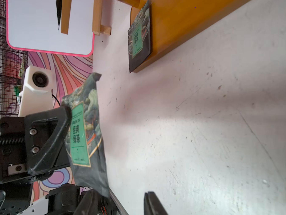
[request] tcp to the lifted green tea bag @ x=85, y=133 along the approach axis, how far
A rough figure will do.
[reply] I'd say 4 cm.
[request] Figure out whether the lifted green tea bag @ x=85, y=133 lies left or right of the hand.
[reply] I'd say left.
